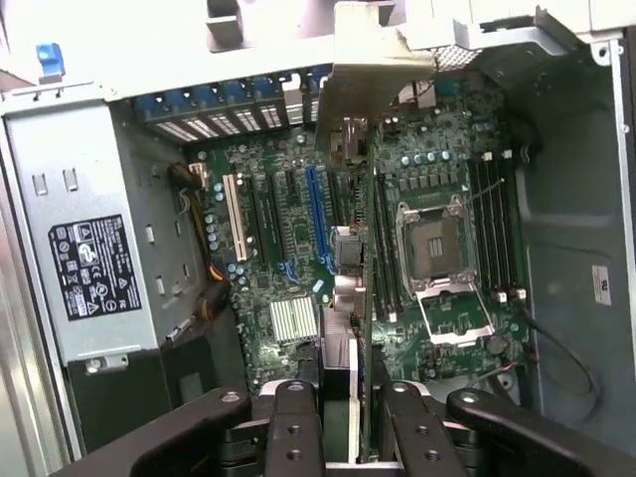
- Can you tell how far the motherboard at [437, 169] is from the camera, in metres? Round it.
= 0.40
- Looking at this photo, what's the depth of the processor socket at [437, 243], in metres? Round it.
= 0.40
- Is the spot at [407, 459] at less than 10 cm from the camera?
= yep
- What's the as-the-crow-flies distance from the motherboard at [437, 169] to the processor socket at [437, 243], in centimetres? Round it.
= 8
